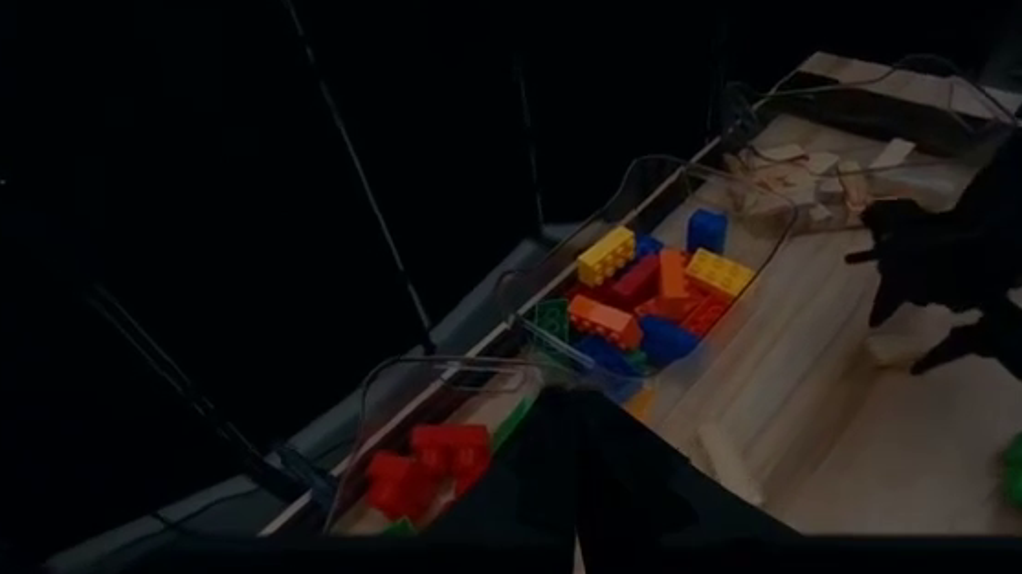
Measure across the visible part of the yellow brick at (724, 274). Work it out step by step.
True size ≈ 5.6 cm
Edges: (690, 260), (745, 284)
Size in the image = √((745 - 690)² + (284 - 260)²) = 60 px
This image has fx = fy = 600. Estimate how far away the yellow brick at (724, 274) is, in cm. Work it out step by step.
Distance = focal length · true size / size in the image = 600 · 5.6 / 60 = 56.0 cm
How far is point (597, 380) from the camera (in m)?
0.517
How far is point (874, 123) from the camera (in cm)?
76.2
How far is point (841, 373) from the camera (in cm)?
53.5
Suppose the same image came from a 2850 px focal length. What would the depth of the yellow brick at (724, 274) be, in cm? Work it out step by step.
Distance = focal length · true size / size in the image = 2850 · 5.6 / 60 = 266.0 cm
